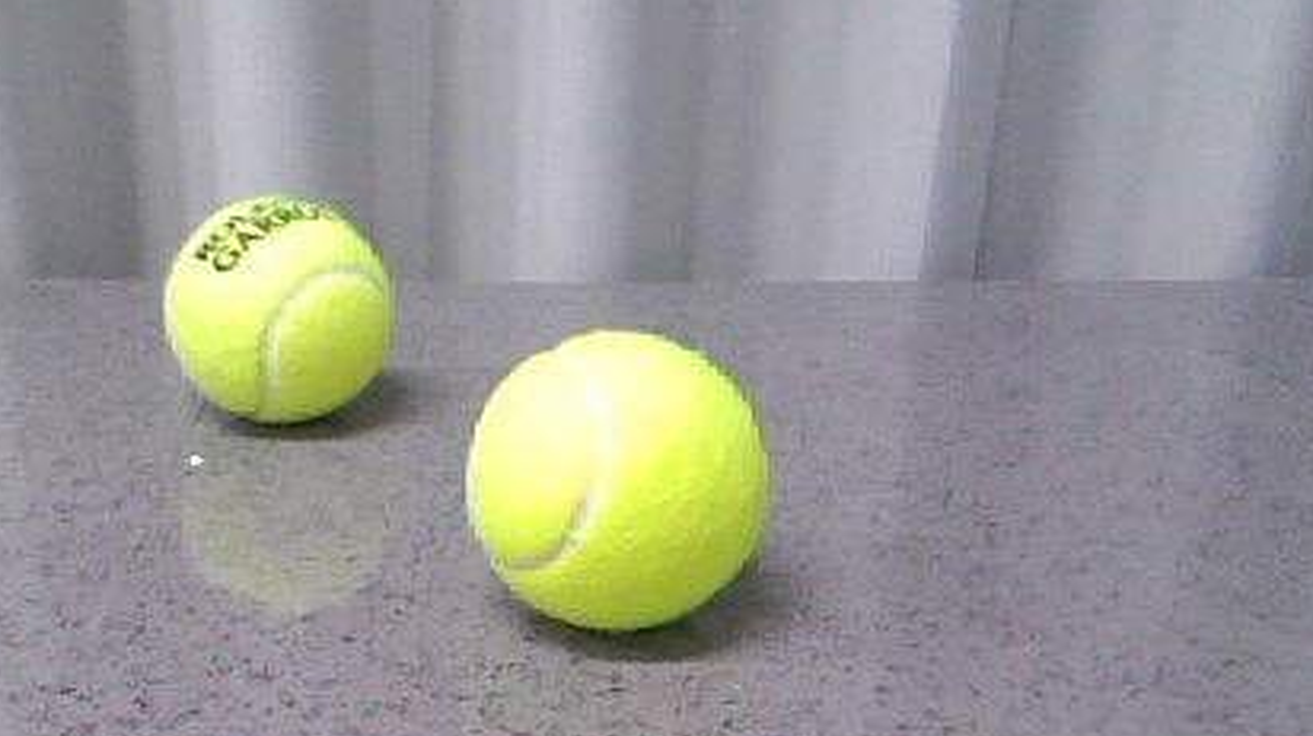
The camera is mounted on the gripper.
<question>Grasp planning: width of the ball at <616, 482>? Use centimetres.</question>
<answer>6.5 centimetres</answer>
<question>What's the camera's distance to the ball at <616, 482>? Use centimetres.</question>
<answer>31.2 centimetres</answer>
